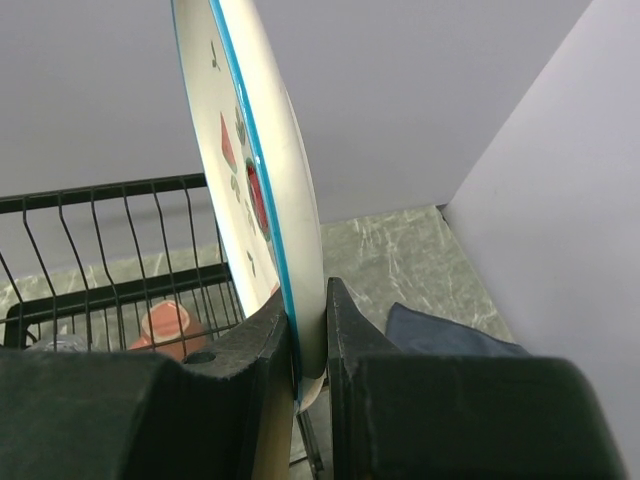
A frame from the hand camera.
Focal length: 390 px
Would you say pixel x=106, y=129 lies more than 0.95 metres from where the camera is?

no

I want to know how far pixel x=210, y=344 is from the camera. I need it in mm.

Somewhere near 85 millimetres.

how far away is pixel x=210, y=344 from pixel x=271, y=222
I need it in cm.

Approximately 3.3 centimetres.

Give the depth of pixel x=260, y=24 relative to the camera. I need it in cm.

It's 10.1 centimetres away.

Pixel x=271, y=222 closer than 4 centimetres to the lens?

no

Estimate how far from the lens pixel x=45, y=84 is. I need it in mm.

Looks like 334 millimetres.

